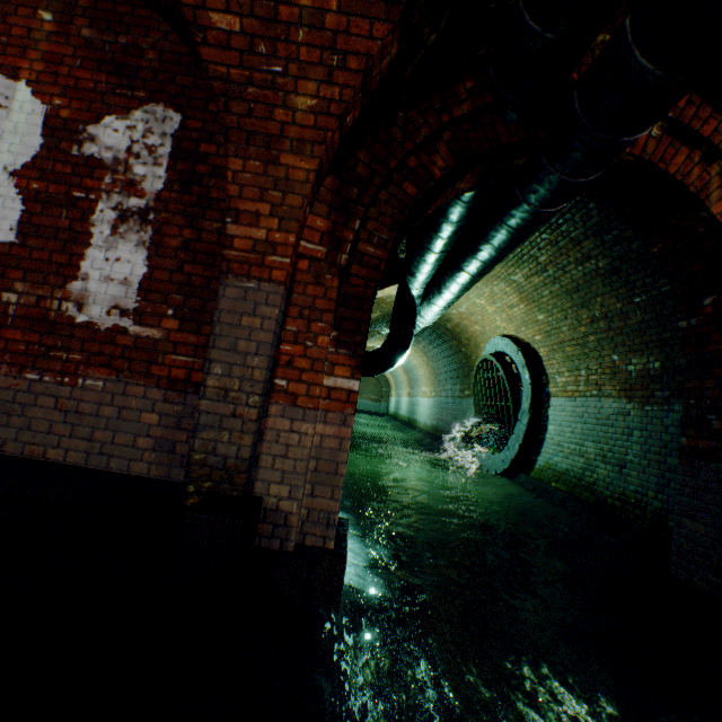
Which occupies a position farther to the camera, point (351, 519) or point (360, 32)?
point (351, 519)

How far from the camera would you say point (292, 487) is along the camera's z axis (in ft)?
8.56

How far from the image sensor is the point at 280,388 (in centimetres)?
268

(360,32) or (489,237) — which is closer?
(360,32)

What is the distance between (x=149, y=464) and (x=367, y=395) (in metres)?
35.5

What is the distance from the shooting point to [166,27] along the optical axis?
3.04 m

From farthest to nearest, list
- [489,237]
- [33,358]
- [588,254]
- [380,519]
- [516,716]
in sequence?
[588,254] > [380,519] > [489,237] > [33,358] > [516,716]

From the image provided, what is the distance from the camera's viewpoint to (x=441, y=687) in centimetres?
214

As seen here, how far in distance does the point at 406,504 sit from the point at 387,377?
29.1 metres

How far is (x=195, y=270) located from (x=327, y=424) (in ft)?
5.25

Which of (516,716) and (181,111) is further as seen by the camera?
(181,111)

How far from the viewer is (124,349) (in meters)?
2.77

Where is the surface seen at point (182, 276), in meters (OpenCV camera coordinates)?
(-1.41, -0.66, 2.84)

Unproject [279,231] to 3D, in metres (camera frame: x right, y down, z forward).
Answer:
(-0.60, -0.95, 2.65)

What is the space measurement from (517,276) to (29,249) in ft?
23.3

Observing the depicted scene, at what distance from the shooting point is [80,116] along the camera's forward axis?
295 centimetres

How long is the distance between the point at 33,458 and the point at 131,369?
0.95 m

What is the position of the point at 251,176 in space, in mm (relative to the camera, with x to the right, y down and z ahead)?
(-804, -1348, 2639)

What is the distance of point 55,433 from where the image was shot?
8.84ft

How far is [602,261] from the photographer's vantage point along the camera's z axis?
5180 millimetres

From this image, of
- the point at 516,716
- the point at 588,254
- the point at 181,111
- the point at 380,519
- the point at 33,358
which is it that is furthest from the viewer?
the point at 588,254

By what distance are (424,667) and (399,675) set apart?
0.21m

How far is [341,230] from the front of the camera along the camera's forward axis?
2.79 meters
